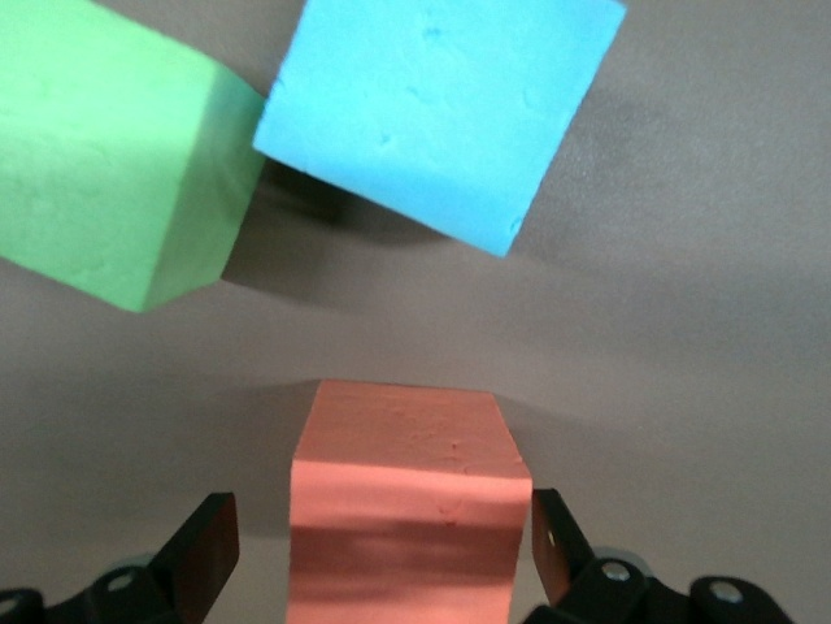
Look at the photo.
**Question:** Counting objects from the left edge of the photo, would the green block at (131, 165) be counted before the pink block at (410, 480)?
**Answer:** yes

**Question:** If the camera were pointing due north, would the pink block at (410, 480) be east or west of the green block at (131, 165)?
**Answer:** east

